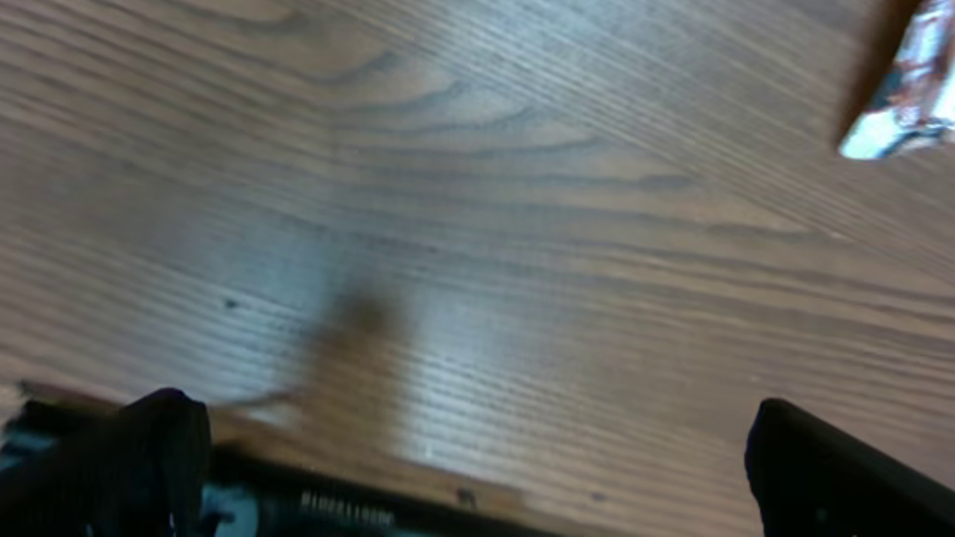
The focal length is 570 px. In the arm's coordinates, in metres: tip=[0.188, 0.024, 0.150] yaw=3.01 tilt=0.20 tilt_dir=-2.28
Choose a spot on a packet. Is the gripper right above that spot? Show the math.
Packet: at (952, 99)
Spot straight below the gripper: (429, 195)
Gap right in the picture ≈ 0.216 m
Gap up in the picture ≈ 0.046 m
Picture right, in the arm's axes = (cos(yaw), sin(yaw)) = (cos(3.01), sin(3.01)) = (-0.991, 0.131)
Picture up, in the arm's axes = (-sin(yaw), cos(yaw)) = (-0.131, -0.991)
Move = gap right × picture right + gap up × picture up = 0.216 × (-0.991, 0.131) + 0.046 × (-0.131, -0.991) = (-0.220, -0.017) m
New position = tip + move = (0.188, 0.024) + (-0.220, -0.017) = (-0.032, 0.007) m
Length of the move = √((-0.220)² + (-0.017)²) = 0.221 m
Lined up (within 0.02 m)? 0.221 ≥ 0.02, so no
